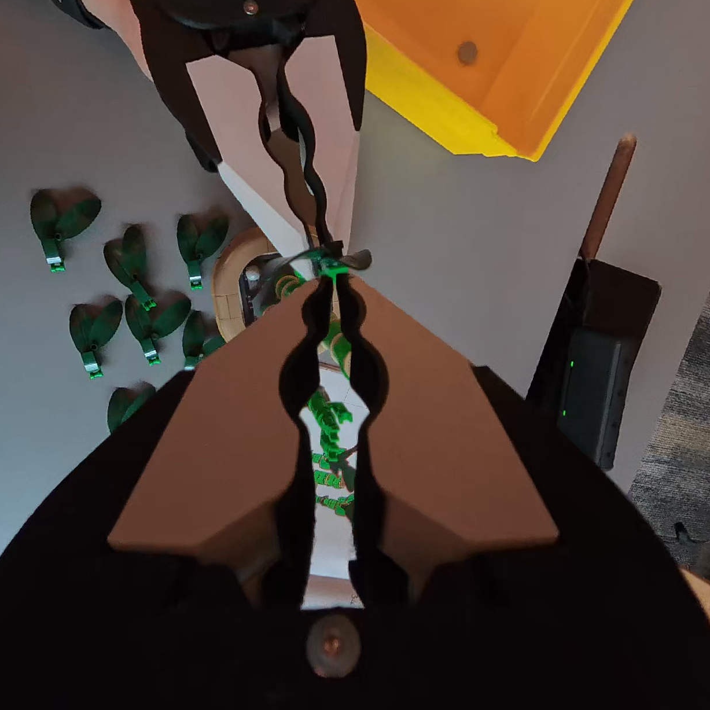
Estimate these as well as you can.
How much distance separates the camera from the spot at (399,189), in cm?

37.5 centimetres

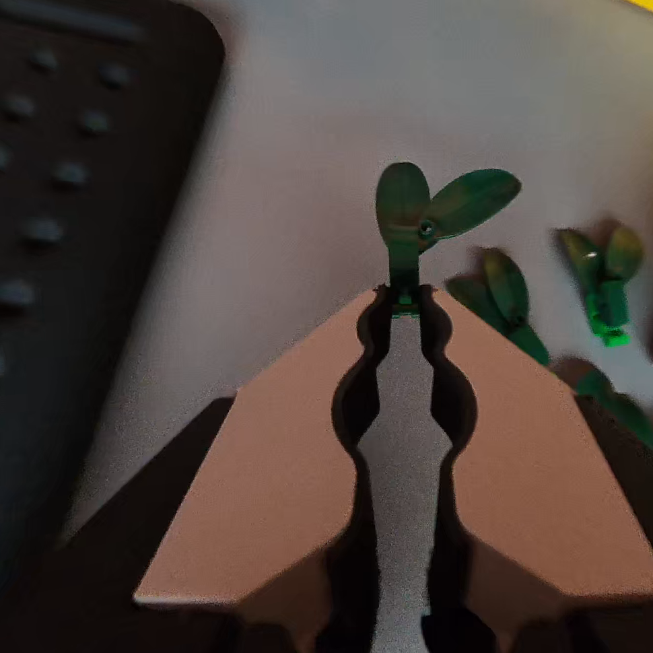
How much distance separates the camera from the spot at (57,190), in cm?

18.8 centimetres

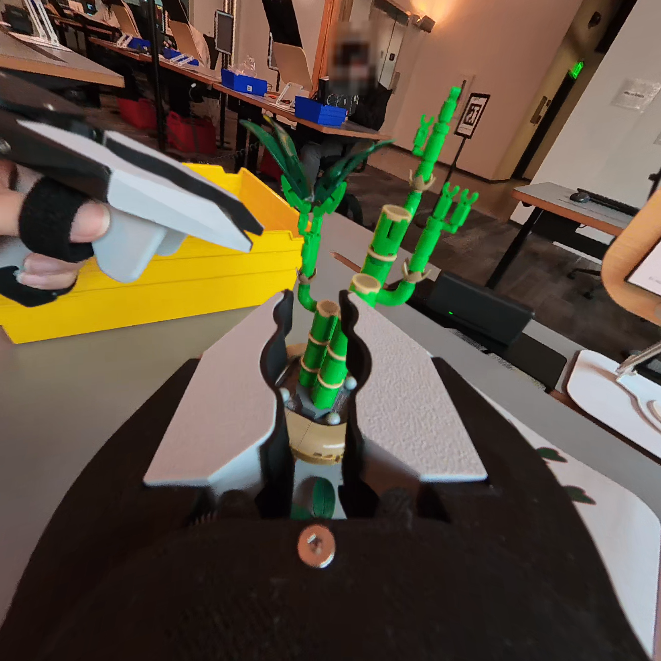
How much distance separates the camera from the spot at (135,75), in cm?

332.1 centimetres

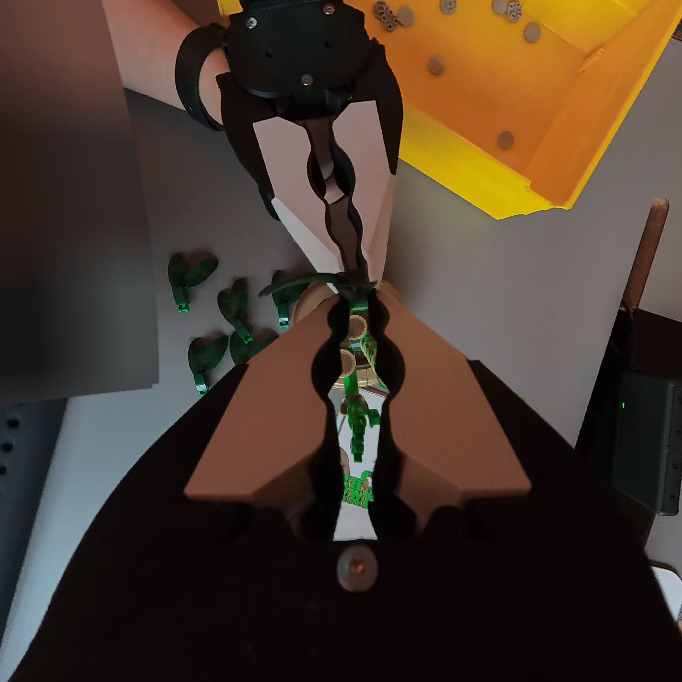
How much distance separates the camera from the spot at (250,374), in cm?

9.4 centimetres

